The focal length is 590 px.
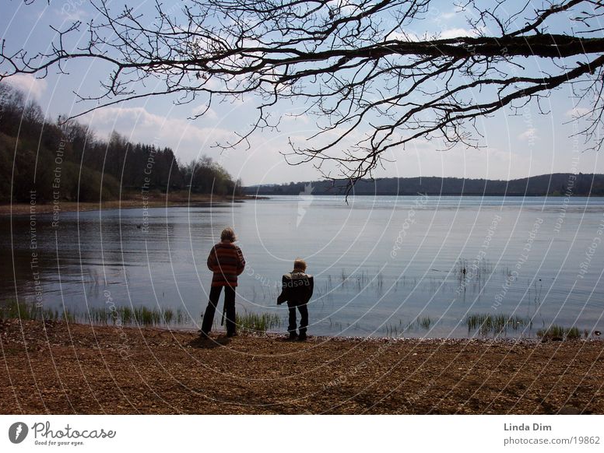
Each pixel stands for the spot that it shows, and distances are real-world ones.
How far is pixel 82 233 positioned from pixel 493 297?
3724 cm

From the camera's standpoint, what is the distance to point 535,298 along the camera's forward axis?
20.4m

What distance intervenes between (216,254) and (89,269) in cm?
1720

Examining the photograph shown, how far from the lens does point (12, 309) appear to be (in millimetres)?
16000

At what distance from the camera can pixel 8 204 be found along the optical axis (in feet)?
216

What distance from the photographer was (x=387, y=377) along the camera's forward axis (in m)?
7.70

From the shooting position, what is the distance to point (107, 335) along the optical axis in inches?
472

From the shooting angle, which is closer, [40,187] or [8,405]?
[8,405]

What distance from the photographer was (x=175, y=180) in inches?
1884

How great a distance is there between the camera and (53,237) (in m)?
44.4

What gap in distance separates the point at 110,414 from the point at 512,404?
4.25 m

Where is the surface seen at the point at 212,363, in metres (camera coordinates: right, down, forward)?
(-1.37, 2.09, 9.04)

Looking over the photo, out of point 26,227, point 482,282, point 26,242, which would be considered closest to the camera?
point 482,282

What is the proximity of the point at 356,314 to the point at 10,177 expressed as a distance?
45.0m

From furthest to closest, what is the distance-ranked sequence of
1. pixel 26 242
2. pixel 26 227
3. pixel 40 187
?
pixel 40 187 > pixel 26 227 > pixel 26 242

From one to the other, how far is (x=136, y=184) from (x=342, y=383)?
59219 millimetres

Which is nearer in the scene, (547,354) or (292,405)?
(292,405)

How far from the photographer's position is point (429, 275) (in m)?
24.9

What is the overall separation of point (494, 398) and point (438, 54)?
4015 mm

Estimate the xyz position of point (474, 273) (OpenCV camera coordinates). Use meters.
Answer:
(7.48, 2.04, 25.66)

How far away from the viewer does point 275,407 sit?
6.35 m

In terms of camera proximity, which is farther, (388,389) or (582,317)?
(582,317)

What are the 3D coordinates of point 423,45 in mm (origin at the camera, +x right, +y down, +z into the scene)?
(1405, -2088, 6823)
